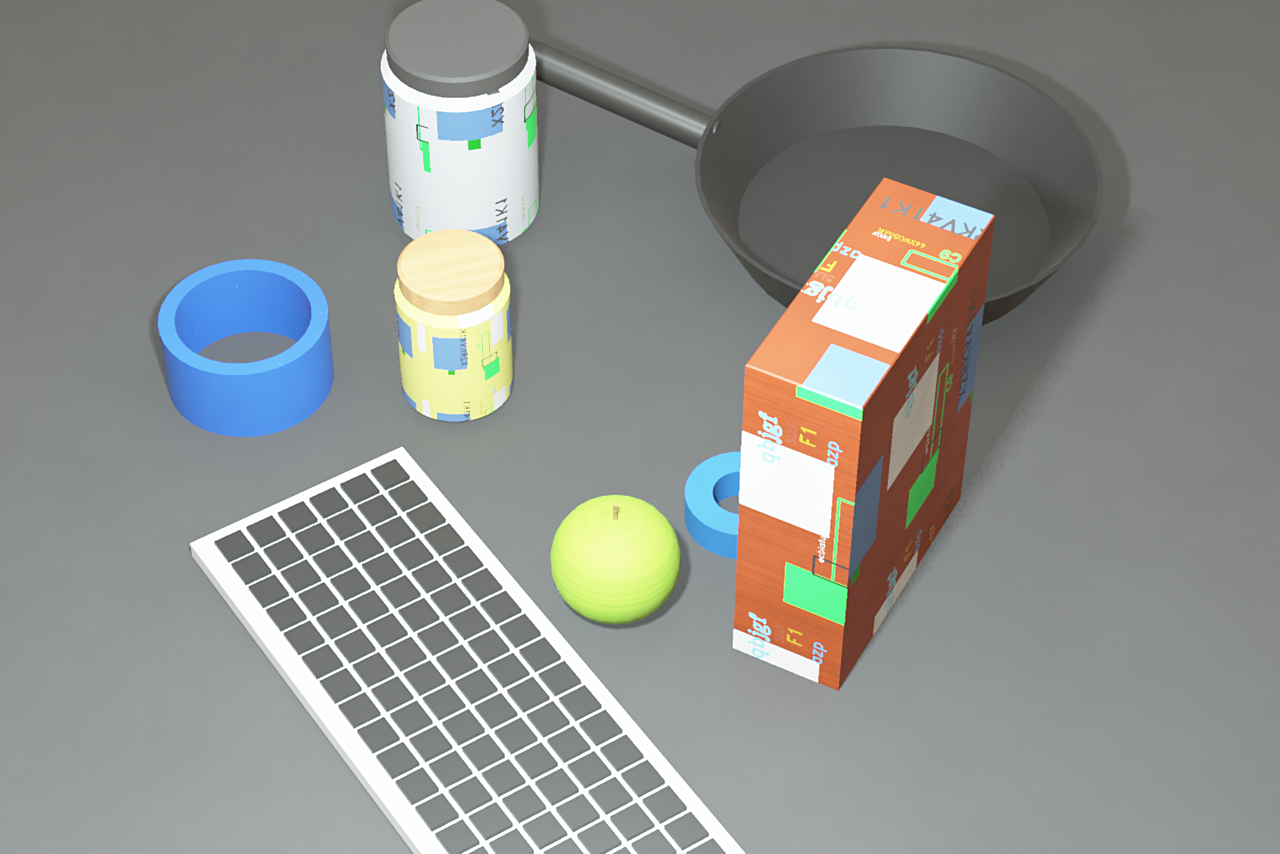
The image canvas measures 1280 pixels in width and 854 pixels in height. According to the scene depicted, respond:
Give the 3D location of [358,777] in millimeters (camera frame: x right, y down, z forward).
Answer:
(-140, 174, 1428)

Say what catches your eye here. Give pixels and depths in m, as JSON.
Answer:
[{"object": "pan", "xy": [860, 133], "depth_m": 1.780}, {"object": "jar", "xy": [461, 119], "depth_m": 1.628}]

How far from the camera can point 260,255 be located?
1705 mm

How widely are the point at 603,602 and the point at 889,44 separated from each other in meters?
0.538

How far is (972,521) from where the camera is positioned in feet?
5.109

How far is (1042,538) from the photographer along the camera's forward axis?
1549 millimetres

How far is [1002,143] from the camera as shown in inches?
69.40

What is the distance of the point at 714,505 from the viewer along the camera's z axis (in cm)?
153.8

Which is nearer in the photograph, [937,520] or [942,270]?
[942,270]

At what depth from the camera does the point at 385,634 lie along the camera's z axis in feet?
4.844

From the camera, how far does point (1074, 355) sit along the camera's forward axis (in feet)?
5.408

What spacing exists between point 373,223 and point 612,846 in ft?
1.617

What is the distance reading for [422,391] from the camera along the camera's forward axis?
1.591 metres

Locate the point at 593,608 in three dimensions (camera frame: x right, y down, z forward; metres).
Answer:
(-0.024, 0.093, 1.474)

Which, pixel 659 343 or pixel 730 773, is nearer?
pixel 730 773

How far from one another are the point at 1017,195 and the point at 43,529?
2.013 feet

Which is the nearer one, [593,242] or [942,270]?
[942,270]

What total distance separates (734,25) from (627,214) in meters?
0.198
